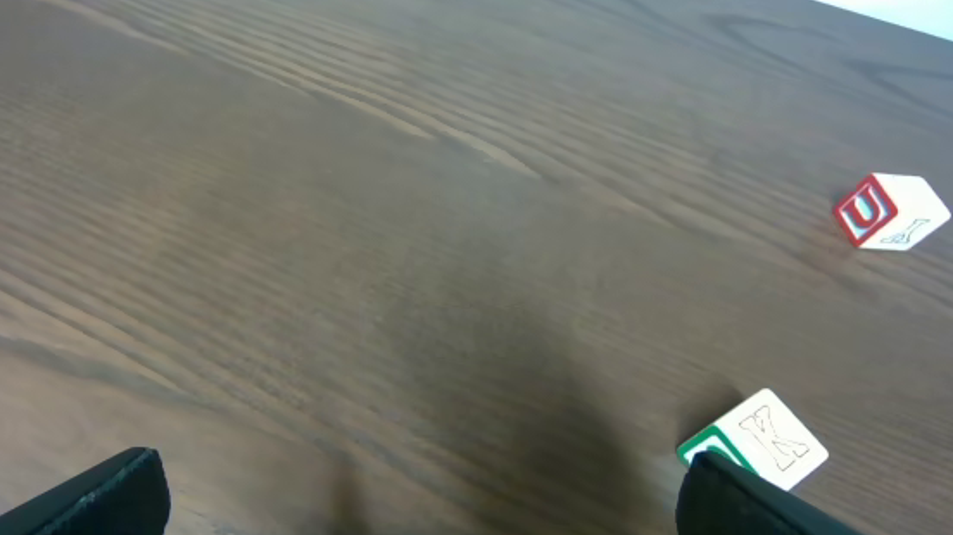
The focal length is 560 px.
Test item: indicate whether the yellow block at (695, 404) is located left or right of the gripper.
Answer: I don't see the yellow block anywhere in the frame.
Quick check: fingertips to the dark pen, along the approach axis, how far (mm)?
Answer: There isn't a dark pen in this view.
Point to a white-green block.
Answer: (763, 440)
